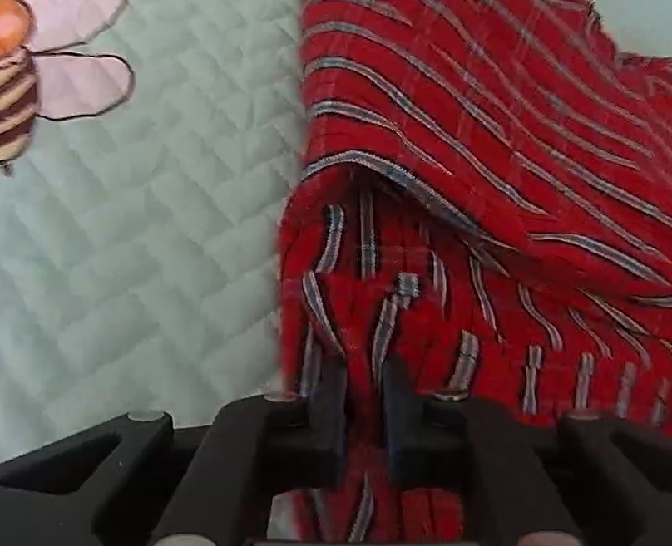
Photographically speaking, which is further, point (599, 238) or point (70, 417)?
point (599, 238)

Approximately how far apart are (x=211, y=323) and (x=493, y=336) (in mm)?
92

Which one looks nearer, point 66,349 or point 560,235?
point 66,349

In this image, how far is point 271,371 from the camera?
0.18 m

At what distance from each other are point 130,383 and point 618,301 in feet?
0.64

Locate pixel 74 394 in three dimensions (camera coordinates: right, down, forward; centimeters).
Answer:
(-7.2, 3.4, 15.8)

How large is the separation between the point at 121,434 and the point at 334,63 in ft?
0.56

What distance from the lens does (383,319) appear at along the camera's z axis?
0.597 feet

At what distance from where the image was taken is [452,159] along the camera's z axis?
0.22 m

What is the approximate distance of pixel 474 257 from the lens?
0.712 ft

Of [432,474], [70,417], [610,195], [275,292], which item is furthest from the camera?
[610,195]

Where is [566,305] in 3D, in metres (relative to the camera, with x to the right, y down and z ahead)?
(0.090, 0.014, 0.230)

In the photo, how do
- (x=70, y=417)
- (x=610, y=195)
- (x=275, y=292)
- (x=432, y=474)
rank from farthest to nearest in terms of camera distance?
(x=610, y=195) → (x=275, y=292) → (x=70, y=417) → (x=432, y=474)

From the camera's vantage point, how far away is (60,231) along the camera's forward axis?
17.9cm

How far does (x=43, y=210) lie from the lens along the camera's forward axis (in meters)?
0.18

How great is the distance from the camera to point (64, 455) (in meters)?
0.08

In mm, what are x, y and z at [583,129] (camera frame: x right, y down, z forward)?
(125, -71, 289)

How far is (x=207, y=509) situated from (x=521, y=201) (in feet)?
0.63

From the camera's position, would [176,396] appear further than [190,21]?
No

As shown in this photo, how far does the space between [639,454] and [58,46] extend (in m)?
0.23

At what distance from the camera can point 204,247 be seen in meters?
0.20

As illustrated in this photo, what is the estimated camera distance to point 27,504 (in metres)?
0.07

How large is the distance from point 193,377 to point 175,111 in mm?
101
